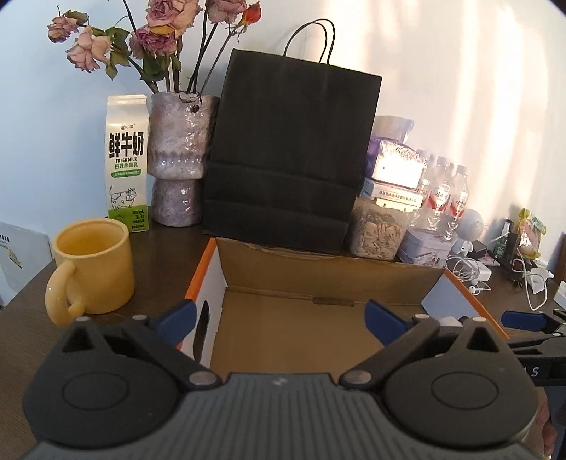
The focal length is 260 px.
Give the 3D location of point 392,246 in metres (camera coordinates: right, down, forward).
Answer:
(0.216, 0.020, 0.481)

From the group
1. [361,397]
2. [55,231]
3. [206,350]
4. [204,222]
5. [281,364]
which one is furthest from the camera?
[55,231]

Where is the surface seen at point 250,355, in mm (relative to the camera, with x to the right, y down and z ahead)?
(-31, 119, 243)

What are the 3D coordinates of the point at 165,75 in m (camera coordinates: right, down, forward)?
(-0.189, -0.262, 0.344)

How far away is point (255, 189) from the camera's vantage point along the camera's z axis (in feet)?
1.45

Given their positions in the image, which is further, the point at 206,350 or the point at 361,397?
the point at 206,350

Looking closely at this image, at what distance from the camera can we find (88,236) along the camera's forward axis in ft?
0.87

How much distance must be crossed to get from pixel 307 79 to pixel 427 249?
38.6cm

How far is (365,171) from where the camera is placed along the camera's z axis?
0.42 meters

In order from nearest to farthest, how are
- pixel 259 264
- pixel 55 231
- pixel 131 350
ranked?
1. pixel 131 350
2. pixel 259 264
3. pixel 55 231

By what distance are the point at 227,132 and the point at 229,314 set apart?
0.28 m

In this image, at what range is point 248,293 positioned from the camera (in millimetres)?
329

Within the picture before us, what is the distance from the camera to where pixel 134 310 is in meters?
0.26

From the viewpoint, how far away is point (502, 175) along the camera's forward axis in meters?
0.54

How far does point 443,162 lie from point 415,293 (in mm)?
336

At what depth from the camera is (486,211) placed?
587 millimetres

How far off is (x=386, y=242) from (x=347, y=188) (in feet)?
0.44

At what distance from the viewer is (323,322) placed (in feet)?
1.01

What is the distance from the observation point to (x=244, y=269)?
0.32m

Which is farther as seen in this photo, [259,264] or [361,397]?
[259,264]

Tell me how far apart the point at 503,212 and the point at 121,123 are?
37.89 inches

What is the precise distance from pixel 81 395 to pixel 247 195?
419 millimetres

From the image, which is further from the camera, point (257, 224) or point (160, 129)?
point (257, 224)
